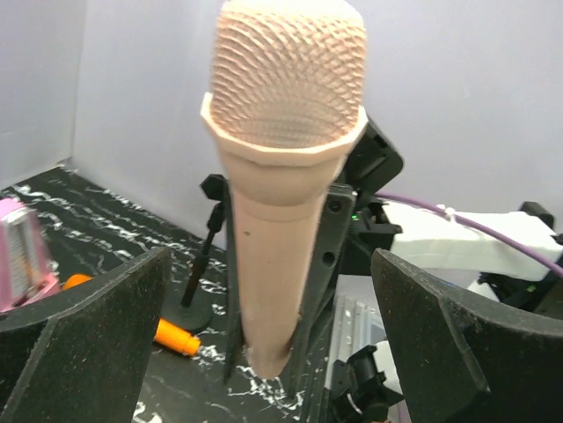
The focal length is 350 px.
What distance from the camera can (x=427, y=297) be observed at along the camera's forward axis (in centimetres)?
9.6

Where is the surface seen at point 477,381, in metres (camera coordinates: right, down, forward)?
(0.044, 0.036, 0.074)

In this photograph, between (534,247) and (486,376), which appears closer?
(486,376)

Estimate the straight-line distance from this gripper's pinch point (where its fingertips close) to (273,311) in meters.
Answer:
0.035

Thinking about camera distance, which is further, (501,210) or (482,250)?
(501,210)

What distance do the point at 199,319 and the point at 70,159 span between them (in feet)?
1.798

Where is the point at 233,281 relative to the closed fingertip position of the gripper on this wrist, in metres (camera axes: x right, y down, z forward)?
(-0.023, 0.023, 0.061)

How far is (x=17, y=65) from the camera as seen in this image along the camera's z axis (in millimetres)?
610

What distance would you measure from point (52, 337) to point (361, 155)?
25.6cm

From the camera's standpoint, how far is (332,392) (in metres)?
0.596

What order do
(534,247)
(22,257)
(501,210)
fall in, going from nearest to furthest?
(534,247) → (22,257) → (501,210)

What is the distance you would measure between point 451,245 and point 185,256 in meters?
0.548

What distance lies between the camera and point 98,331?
8.9 centimetres

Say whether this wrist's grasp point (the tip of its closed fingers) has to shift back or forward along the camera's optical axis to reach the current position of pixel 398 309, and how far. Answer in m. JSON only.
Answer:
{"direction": "back", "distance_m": 0.031}

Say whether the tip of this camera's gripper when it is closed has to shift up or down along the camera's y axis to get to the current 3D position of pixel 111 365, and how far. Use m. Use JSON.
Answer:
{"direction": "down", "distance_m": 0.024}

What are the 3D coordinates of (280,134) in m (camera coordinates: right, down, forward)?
(0.001, -0.022, 0.093)

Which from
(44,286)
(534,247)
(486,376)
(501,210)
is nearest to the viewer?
(486,376)

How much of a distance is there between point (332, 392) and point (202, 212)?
0.467 metres

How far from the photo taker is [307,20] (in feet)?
0.269

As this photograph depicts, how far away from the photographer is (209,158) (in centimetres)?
74.9

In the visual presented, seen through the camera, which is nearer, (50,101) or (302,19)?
(302,19)

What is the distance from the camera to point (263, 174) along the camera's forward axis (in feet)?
0.335

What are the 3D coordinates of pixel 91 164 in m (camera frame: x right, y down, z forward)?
(-0.452, -0.123, 0.844)

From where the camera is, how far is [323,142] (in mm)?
96

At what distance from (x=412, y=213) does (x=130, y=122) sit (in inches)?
25.55

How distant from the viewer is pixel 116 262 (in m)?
0.657

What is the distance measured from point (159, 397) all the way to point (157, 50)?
2.042 feet
